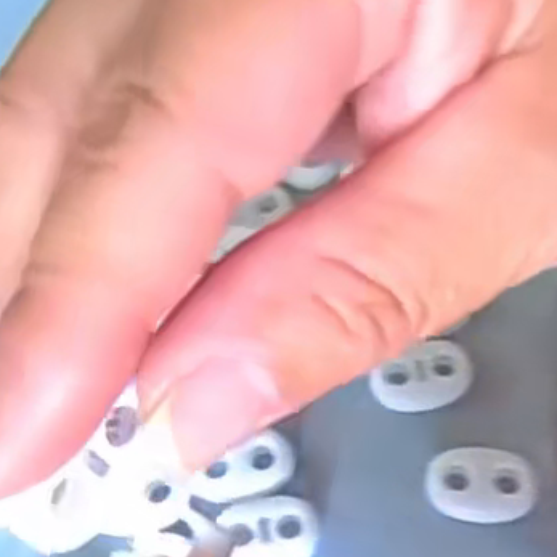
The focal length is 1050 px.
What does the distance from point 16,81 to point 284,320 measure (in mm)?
41

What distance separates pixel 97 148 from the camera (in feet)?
0.351

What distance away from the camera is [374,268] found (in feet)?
0.390

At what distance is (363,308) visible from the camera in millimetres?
119

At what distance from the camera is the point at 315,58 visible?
0.109m

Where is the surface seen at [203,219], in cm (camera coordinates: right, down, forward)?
(-0.8, -0.6, 10.6)

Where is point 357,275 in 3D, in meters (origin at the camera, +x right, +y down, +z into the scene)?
(0.009, 0.000, 0.119)

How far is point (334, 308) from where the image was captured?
11.9 cm

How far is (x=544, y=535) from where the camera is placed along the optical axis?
0.212 m

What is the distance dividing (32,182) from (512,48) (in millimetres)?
56

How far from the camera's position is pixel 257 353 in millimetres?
119

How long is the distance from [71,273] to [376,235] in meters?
0.035

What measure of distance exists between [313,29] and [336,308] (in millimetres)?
31

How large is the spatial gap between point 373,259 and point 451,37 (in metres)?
0.026

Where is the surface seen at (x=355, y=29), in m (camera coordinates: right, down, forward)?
(0.008, -0.026, 0.111)

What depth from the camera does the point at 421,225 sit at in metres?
0.120

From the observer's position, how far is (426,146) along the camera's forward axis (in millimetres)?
120
